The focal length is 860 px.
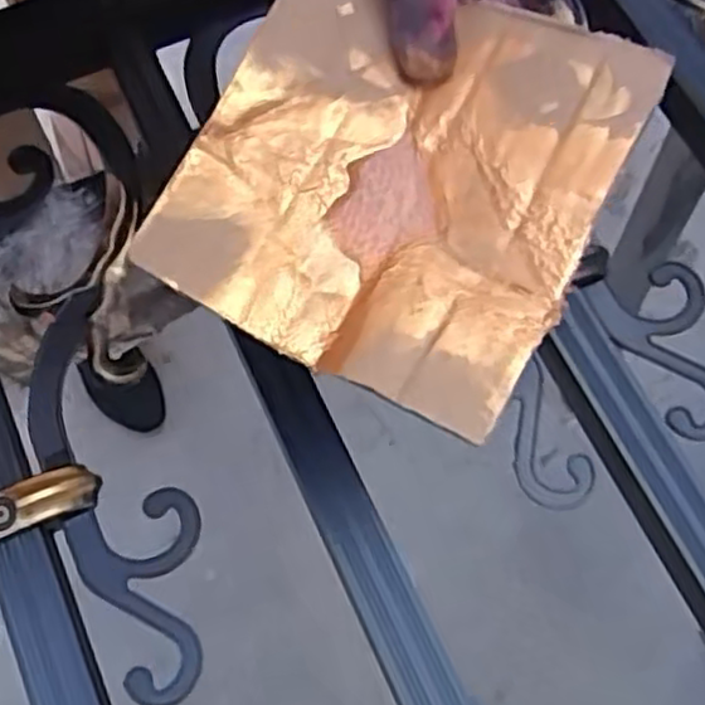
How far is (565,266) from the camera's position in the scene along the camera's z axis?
288 millimetres

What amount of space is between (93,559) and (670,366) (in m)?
0.280

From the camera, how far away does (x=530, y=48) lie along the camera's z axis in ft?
1.002

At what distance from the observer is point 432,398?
271 millimetres

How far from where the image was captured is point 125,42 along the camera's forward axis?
0.441 m

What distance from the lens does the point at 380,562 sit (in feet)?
1.221

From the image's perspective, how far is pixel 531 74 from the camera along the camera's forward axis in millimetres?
305

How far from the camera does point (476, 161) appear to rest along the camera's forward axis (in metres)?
0.305

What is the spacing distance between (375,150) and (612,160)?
0.266ft

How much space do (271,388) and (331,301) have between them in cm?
11.3

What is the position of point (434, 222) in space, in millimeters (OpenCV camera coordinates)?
(28, -47, 302)

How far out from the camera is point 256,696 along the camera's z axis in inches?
42.16

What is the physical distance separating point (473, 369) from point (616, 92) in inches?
4.31

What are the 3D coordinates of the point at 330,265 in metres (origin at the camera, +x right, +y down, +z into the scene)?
(-0.008, -0.031, 0.292)

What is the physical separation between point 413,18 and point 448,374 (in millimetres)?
130

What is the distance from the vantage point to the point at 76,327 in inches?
16.00

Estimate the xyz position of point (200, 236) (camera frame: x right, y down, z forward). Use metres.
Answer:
(-0.053, -0.041, 0.291)
